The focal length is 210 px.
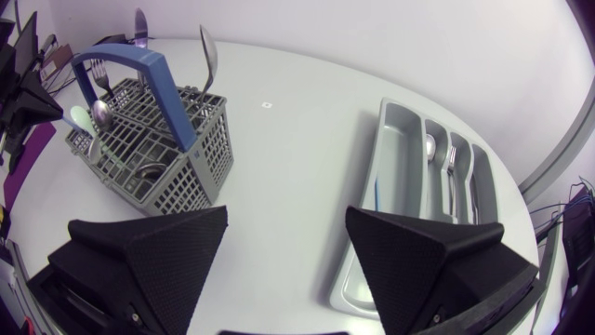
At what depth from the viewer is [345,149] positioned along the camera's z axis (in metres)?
0.35

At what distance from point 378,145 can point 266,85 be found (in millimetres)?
283

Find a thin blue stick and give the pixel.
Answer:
(376, 196)

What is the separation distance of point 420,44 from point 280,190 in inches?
20.16

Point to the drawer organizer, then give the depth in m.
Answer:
(390, 115), 0.373 m

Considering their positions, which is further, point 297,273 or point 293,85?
point 293,85

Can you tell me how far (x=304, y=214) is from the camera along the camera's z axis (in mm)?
273

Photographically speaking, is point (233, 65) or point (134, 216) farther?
point (233, 65)

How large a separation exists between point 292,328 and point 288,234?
12.1 centimetres

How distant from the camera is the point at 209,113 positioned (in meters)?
0.20

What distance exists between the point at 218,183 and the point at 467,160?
448 mm

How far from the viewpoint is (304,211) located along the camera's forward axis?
0.904ft

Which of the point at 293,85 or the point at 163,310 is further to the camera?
the point at 293,85

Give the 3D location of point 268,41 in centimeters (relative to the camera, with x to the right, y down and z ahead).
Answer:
(-6.4, -35.5, 58.1)

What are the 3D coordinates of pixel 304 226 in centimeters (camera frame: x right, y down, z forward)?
(2.0, 9.0, 26.3)

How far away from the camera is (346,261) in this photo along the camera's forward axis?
0.20m

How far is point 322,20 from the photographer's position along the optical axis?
0.48 meters

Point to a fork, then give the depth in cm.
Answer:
(451, 167), 33.5 cm

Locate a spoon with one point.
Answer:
(429,146)

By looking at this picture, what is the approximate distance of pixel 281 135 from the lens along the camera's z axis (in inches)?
14.09

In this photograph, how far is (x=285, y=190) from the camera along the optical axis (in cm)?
29.4
